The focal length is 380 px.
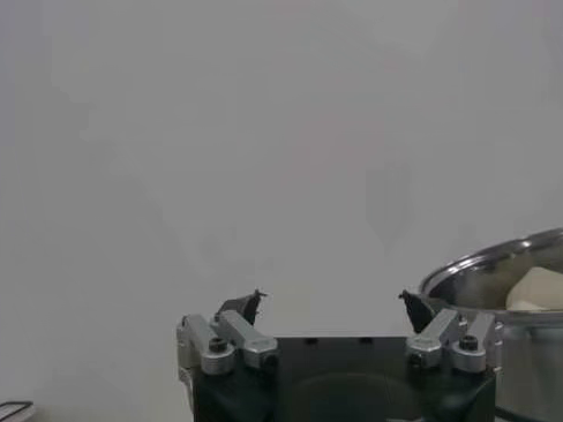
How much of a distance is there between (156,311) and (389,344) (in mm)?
541

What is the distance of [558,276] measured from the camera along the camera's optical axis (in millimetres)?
346

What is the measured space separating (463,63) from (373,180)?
0.779 feet

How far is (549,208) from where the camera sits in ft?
1.90

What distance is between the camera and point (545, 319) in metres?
0.20

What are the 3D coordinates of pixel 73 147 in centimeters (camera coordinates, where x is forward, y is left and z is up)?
(63.8, 33.4, 10.3)

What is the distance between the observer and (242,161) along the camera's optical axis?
0.62 m

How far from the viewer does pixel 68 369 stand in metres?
0.64

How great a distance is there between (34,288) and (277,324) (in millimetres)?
401

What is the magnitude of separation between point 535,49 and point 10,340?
38.43 inches

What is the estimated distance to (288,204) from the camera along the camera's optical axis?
61.3cm

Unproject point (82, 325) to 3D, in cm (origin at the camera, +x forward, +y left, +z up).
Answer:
(64.1, 32.3, -18.7)

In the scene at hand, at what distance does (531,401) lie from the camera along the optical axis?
0.21m

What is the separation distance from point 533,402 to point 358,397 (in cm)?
15.4

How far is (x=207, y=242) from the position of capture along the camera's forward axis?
624mm

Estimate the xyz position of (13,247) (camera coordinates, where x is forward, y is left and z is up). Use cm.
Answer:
(64.8, 43.4, -5.9)

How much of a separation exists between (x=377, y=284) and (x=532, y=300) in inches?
11.25

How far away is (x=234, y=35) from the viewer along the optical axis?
615 mm
